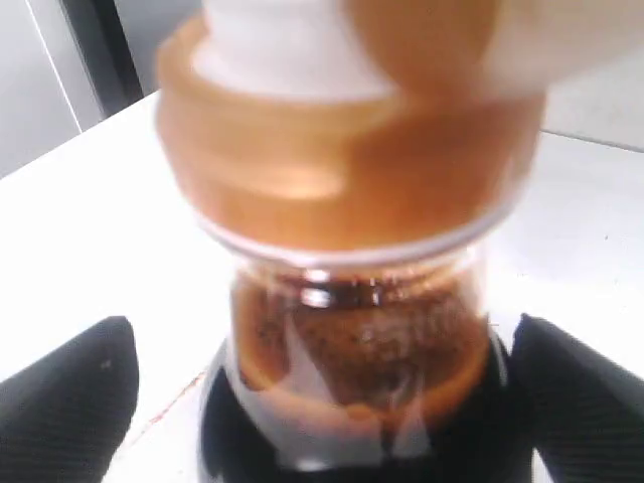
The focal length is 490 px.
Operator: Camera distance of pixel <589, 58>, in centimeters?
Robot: 46.6 cm
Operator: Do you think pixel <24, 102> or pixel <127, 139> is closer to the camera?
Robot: pixel <127, 139>
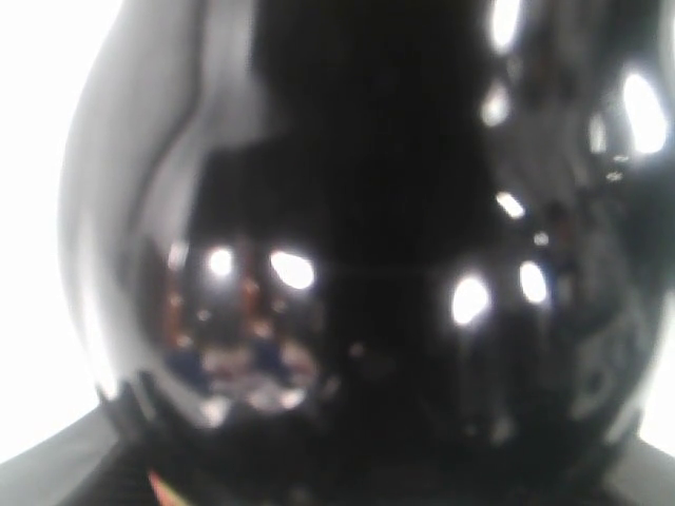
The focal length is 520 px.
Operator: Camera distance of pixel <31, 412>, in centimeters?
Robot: 20.7 cm
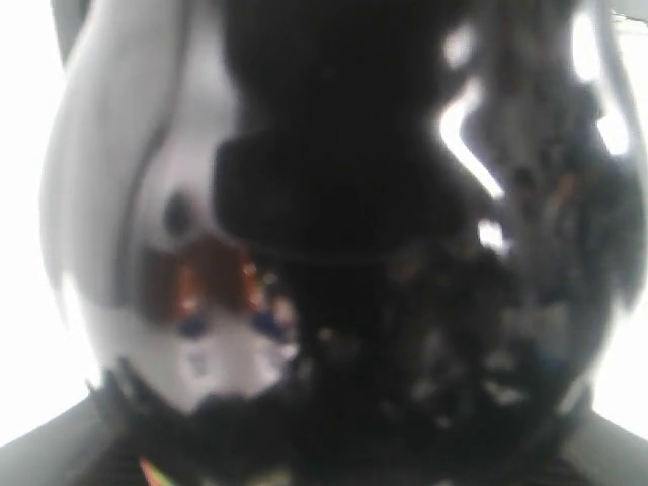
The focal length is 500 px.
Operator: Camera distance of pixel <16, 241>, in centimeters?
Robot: 50.2 cm
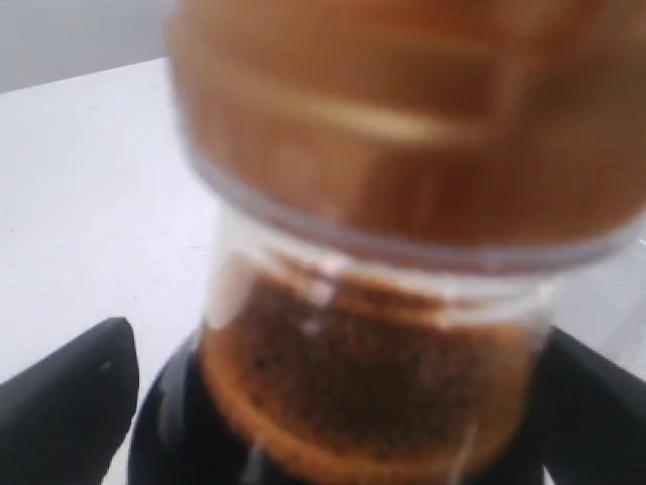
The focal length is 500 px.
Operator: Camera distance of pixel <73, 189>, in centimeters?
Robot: 38.6 cm
